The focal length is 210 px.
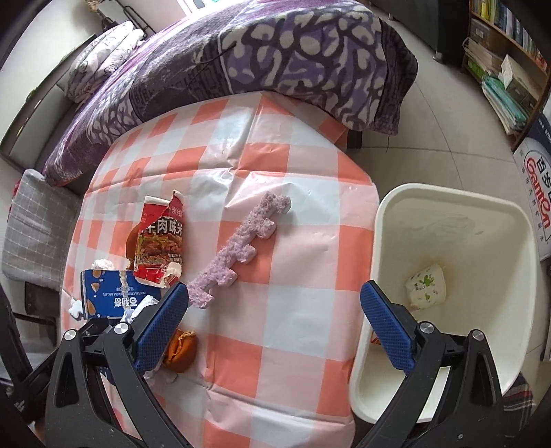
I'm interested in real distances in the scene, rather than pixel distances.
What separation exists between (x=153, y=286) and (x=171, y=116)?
1.052ft

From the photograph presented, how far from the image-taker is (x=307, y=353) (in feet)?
0.487

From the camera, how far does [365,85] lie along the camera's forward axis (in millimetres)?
250

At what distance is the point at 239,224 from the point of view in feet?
0.668

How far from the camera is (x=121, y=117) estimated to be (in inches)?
15.29

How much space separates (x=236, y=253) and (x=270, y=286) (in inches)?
1.64

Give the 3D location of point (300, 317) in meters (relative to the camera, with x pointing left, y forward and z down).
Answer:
(-0.020, 0.161, 0.075)

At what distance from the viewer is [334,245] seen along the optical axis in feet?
0.574

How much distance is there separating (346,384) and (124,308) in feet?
0.727

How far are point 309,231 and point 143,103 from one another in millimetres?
466

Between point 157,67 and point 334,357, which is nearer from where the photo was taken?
point 334,357

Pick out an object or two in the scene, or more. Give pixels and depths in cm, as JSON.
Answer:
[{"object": "purple foam strip", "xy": [240, 241], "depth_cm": 18.9}, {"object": "white bin", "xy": [447, 254], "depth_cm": 27.7}]

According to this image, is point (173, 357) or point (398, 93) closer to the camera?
point (173, 357)

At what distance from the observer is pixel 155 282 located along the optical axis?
18.8 cm

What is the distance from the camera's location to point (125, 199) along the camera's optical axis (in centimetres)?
28.3

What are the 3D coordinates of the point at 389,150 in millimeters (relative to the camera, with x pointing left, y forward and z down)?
(-296, 470, -195)

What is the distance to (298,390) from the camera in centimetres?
13.8

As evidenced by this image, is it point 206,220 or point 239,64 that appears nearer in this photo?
point 206,220
